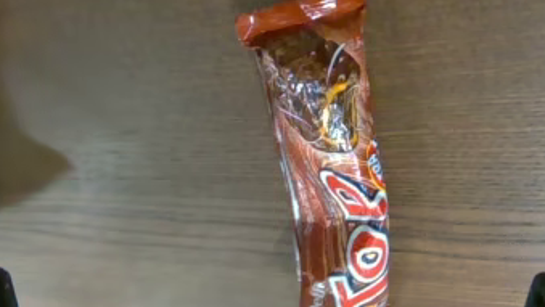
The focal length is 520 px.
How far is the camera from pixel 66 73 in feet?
0.895

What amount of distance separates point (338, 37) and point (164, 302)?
0.228 m

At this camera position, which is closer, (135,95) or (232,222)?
(135,95)

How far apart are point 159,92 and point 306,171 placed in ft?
0.290

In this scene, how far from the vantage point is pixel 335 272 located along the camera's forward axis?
0.243 metres

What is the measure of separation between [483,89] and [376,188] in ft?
0.192

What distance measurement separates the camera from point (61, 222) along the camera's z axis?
13.34 inches

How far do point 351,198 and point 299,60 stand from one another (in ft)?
0.213

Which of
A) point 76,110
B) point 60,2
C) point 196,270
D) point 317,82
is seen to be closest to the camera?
point 317,82

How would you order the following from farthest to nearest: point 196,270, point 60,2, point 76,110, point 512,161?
1. point 196,270
2. point 76,110
3. point 60,2
4. point 512,161

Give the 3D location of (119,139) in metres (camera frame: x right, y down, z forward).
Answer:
(-0.083, -0.008, 0.284)

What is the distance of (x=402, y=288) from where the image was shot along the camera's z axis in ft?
0.897

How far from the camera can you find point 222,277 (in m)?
0.315

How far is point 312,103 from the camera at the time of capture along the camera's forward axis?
199 mm

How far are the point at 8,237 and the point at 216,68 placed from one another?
224 millimetres

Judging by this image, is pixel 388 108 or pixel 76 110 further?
pixel 76 110

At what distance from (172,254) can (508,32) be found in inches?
8.75

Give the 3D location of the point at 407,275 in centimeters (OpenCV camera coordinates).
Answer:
(6.8, 6.1, 26.8)

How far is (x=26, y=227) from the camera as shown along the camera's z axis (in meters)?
0.355

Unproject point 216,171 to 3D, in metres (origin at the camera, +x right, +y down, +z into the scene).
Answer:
(-0.029, 0.009, 0.273)

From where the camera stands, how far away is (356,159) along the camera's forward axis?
21.2 cm

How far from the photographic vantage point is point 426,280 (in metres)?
0.266
